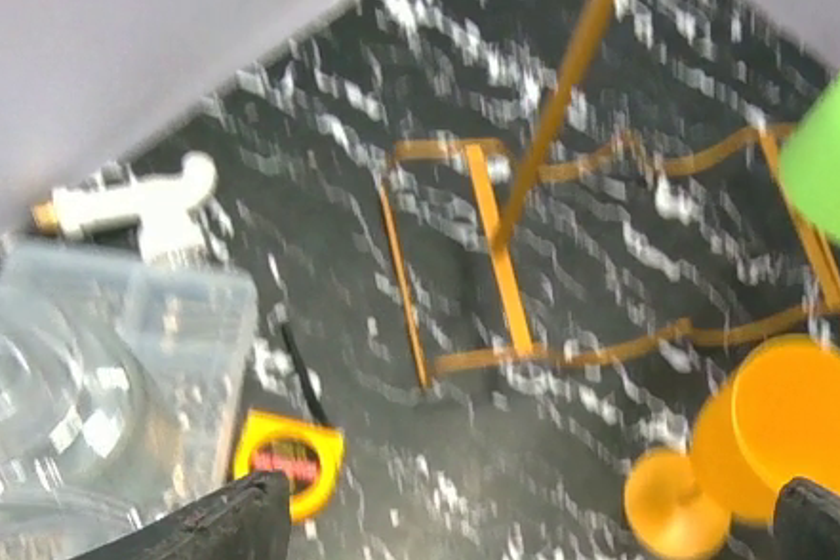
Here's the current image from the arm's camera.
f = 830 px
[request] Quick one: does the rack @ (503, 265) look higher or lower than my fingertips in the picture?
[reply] The rack @ (503, 265) is higher in the picture.
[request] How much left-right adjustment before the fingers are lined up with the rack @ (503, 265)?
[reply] It comes to 23 mm to the left.
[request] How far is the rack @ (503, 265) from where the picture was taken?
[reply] About 567 mm from the camera.
